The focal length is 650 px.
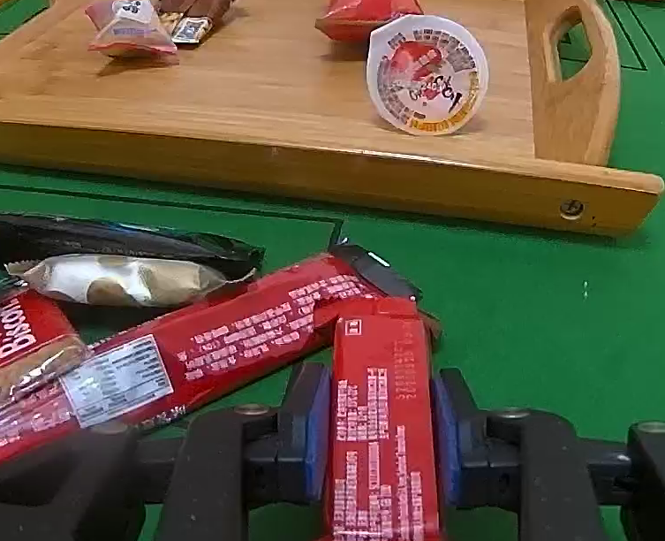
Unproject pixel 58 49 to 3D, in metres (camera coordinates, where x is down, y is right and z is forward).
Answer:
(-0.125, -0.161, 0.345)

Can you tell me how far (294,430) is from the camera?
0.100 meters

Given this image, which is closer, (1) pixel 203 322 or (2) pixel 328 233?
(1) pixel 203 322

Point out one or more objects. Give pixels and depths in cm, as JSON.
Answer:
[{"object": "black wrapper", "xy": [109, 233], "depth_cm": 20.2}, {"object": "long red bar", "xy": [233, 348], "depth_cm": 18.0}, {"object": "beige packet", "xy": [109, 281], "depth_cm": 18.6}, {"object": "Biscoff pack", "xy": [20, 355], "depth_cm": 15.9}, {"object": "short red snack bar", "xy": [379, 365], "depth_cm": 13.8}]

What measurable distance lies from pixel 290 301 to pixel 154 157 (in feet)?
0.302

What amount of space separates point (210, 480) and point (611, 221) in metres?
0.184

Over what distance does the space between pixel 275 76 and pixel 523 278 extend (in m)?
0.163

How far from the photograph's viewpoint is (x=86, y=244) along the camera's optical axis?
0.663 ft

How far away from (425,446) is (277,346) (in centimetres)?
7.3

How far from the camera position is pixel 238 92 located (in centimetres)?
29.6

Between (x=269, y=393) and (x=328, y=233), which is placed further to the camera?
(x=328, y=233)

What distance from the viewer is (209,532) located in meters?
0.067

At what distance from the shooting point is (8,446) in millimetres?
144

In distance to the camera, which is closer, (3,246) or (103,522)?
(103,522)

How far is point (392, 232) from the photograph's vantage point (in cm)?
23.3

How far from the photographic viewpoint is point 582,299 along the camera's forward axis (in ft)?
0.676

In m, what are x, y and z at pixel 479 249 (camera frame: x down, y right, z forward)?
(-0.007, 0.051, 0.225)

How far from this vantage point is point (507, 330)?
19.7 cm
